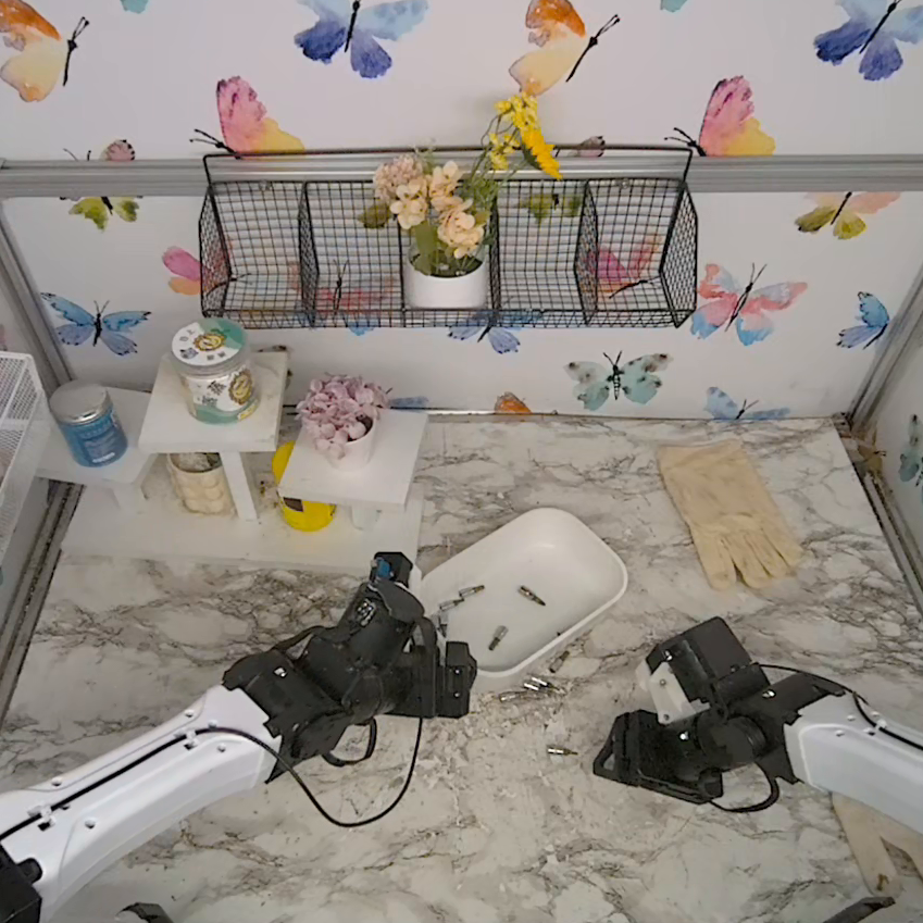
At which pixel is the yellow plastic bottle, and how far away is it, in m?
(304, 516), 1.052 m
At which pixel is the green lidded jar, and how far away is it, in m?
(220, 379), 0.859 m
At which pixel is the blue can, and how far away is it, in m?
(94, 432), 0.921 m
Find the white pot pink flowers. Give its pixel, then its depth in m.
(341, 412), 0.885 m
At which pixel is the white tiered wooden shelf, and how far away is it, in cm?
(253, 494), 107.0 cm
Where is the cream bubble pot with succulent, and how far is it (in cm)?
(200, 479), 105.2 cm
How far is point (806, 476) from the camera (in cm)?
116.7
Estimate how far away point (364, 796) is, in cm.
87.9
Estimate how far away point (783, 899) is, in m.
0.818
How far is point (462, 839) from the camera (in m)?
0.854
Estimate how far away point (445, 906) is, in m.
0.813
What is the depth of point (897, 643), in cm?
99.7
